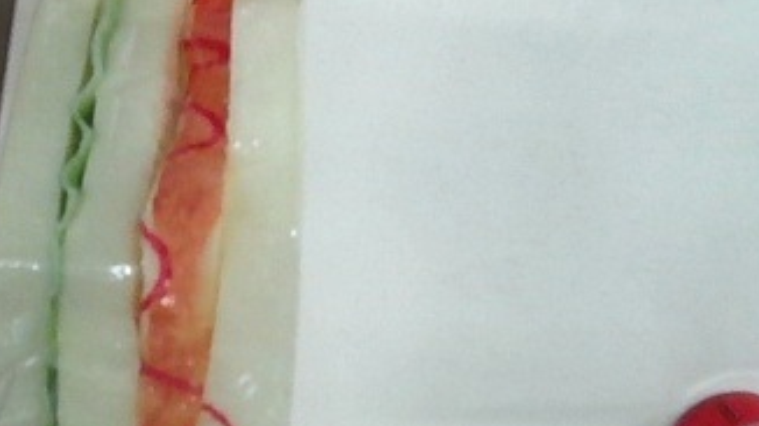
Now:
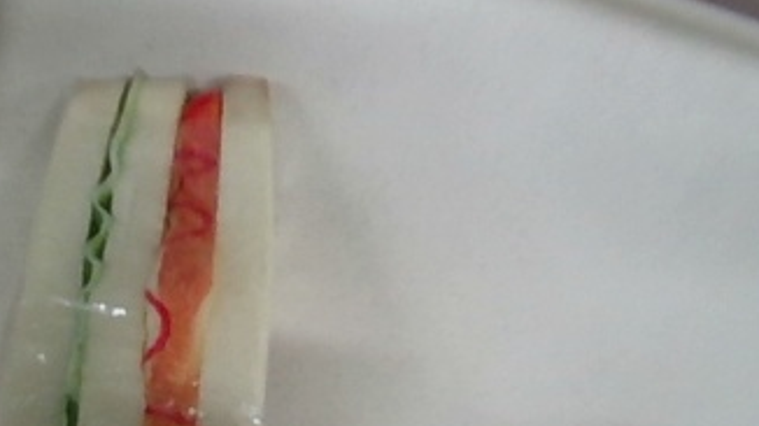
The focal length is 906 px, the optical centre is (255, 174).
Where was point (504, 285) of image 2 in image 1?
[452, 102]
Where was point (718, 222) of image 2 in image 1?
[602, 41]
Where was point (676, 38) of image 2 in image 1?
out of view
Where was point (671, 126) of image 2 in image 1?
out of view
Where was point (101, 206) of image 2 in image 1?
moved
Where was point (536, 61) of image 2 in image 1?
out of view
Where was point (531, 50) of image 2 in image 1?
out of view
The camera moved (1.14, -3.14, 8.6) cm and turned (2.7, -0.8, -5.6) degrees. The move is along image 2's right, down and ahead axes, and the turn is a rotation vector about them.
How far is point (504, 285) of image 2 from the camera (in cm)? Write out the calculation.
Match in image 1: (452, 102)
Lens distortion: small
With the camera's turn undone = (452, 102) rotated by (-2.7, 0.8, 5.6) degrees = (469, 165)
Disparity in y = 165 - 285 = -120 px
Pixels from centre = 165 - 174 = -9 px
Depth = (focal length * move down - pixels from centre * move ahead) / disparity = (906 * (-3.14) - (-9) * 8.6) / (-120) = (-2844.84 - (-77.4)) / (-120) = -2767.44 / (-120) = 23.1 cm
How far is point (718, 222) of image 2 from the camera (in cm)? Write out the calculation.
Match in image 1: (602, 41)
Lens distortion: small
With the camera's turn undone = (602, 41) rotated by (-2.7, 0.8, 5.6) degrees = (624, 119)
Disparity in y = 119 - 222 = -103 px
Pixels from centre = 119 - 174 = -55 px
Depth = (focal length * move down - pixels from centre * move ahead) / disparity = (906 * (-3.14) - (-55) * 8.6) / (-103) = (-2844.84 - (-473)) / (-103) = -2371.84 / (-103) = 23.0 cm
